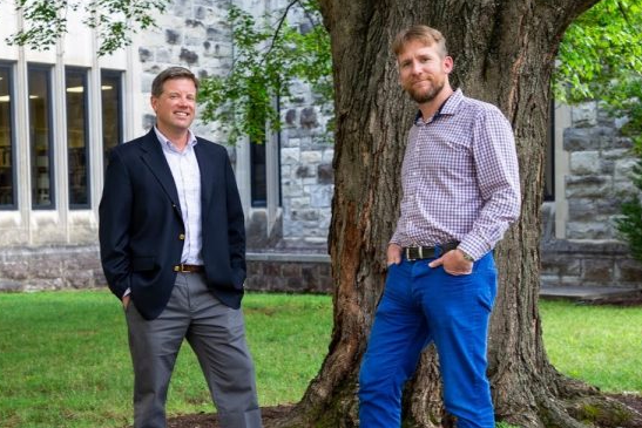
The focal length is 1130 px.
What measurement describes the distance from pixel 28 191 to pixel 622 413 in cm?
1323

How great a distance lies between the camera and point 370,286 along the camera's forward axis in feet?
18.2

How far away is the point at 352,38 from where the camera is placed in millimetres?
5796

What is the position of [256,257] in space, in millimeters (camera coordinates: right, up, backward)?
(-1088, -732, -18955)

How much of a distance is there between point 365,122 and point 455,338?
158 cm

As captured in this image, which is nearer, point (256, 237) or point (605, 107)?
point (605, 107)

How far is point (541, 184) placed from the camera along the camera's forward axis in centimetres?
598

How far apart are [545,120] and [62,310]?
1005 cm

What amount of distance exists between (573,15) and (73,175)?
46.2ft

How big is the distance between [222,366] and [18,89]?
13783 millimetres

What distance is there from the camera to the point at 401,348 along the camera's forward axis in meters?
4.52

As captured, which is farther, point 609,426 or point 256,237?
point 256,237

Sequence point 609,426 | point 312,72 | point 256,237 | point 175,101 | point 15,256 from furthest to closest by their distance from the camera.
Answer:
point 256,237 → point 15,256 → point 312,72 → point 609,426 → point 175,101

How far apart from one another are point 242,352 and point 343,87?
1533 mm

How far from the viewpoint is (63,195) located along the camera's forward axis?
60.4 ft

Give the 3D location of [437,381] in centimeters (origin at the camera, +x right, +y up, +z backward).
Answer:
(56, -82, -548)

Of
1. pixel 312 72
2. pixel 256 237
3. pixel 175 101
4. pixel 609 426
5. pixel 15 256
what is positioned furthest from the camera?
pixel 256 237

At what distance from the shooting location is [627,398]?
7.71 m

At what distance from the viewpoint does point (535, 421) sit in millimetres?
5464

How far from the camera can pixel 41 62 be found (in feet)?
59.8

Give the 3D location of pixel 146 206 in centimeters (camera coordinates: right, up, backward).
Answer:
(-76, 3, -489)

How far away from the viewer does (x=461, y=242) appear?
14.1 feet
